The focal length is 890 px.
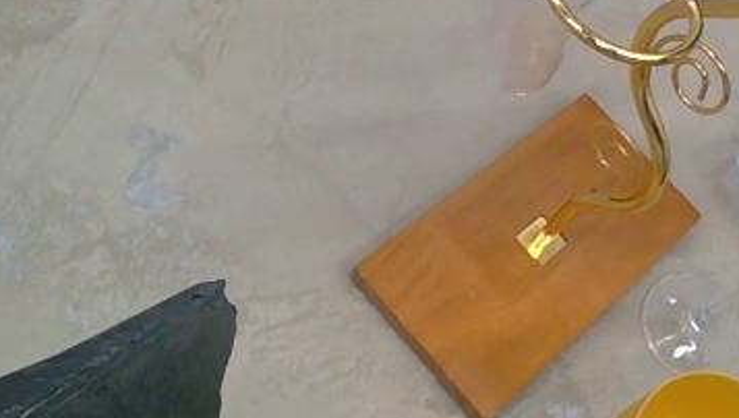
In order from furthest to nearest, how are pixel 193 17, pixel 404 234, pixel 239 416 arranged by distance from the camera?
pixel 193 17 → pixel 404 234 → pixel 239 416

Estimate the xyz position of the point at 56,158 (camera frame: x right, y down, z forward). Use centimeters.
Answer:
(-18.0, -3.1, 56.6)

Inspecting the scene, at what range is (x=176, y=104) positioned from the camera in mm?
591

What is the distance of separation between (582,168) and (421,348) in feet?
0.550

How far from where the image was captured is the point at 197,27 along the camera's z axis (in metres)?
0.615

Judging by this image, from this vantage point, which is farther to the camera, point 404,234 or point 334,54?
point 334,54

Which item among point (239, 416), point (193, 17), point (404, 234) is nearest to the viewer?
point (239, 416)

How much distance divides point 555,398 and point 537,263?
0.084 metres

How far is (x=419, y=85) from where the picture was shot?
62.1cm

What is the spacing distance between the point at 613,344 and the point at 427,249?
0.137 m

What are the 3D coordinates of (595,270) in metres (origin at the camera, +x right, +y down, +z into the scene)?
(0.146, 0.040, 0.562)

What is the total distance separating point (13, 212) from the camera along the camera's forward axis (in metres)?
0.549

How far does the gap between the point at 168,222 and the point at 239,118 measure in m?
0.081

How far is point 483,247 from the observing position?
0.557 meters

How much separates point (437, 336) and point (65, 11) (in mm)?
316

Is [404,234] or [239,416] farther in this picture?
[404,234]

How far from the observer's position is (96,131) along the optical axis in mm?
576

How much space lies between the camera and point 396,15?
2.107ft

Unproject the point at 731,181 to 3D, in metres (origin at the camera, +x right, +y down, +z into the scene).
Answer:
(0.268, -0.020, 0.626)

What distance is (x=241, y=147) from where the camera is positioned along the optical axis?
585mm

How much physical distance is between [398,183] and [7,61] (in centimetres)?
24.8

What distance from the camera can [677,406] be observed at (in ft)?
1.330
